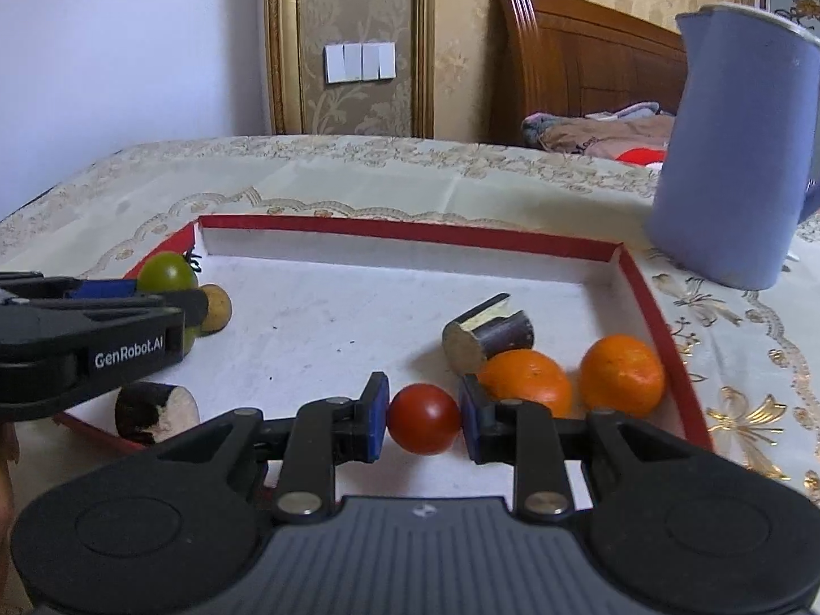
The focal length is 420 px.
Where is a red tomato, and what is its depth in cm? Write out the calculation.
Position in the image: (423, 417)
Edge pixels: (390, 403), (456, 436)
Size in the image = sqrt((456 - 390)^2 + (436 - 403)^2) = 74 px
Actual size: about 2.3 cm
Distance from the camera = focal length * actual size / size in the image = 420 * 2.3 / 74 = 13.1 cm
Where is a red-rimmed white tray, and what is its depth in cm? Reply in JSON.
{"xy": [336, 300], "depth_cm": 26.5}
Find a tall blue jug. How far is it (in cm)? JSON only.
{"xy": [734, 193], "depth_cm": 26.5}
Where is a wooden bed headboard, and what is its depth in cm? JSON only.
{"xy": [571, 57], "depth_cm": 111.1}
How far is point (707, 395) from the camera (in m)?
0.195
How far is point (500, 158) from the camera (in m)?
0.527
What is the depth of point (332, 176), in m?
0.457
